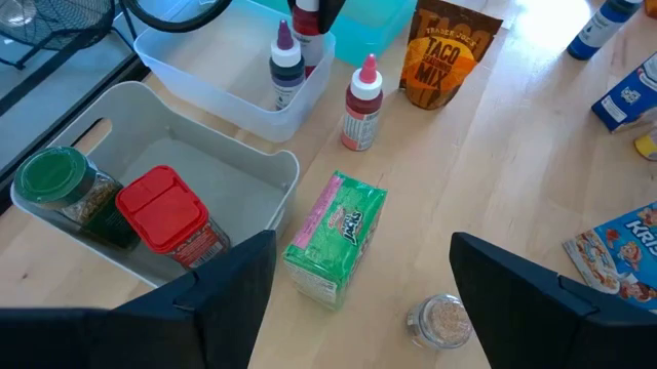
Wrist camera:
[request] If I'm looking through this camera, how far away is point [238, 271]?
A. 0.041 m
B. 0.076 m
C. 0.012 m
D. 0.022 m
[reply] B.
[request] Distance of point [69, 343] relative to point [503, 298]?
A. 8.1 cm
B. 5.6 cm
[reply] A.
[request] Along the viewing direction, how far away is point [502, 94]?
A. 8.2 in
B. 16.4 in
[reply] B.
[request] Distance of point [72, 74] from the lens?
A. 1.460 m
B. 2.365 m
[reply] A.
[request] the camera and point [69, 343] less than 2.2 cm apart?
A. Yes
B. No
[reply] B.
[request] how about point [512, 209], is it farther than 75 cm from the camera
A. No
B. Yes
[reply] A.
